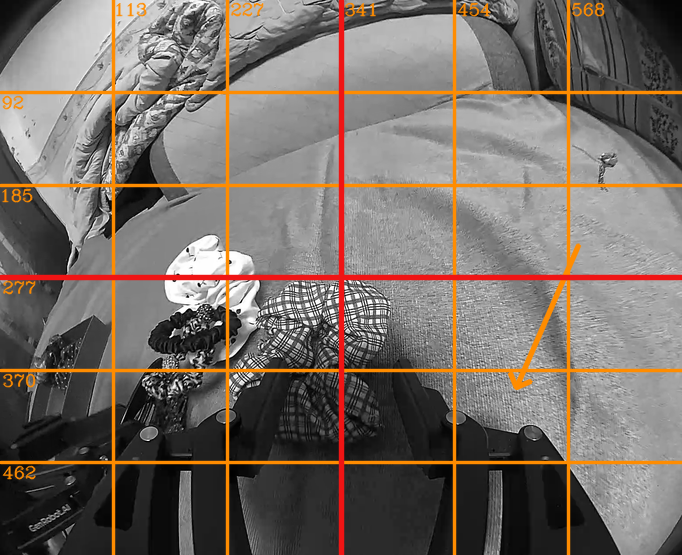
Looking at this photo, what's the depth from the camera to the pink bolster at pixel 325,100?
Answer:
~37.3 centimetres
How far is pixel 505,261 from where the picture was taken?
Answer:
~13.8 centimetres
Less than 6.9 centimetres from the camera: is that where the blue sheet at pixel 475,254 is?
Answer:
no
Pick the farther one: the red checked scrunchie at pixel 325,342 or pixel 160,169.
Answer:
pixel 160,169
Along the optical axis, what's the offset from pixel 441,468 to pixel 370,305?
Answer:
~7.0 centimetres
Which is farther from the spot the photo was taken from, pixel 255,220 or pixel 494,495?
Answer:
pixel 255,220
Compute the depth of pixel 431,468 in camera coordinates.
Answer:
~6.1 centimetres
